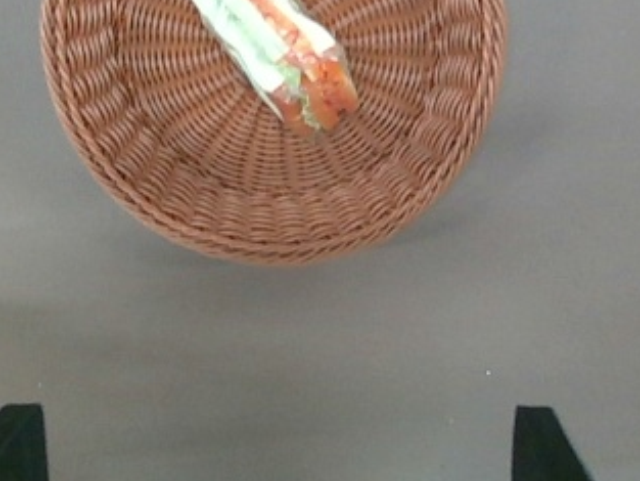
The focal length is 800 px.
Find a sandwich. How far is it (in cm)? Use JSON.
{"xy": [268, 25], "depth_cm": 44.9}
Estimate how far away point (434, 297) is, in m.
0.60
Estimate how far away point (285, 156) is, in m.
0.56
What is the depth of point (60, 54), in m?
0.50
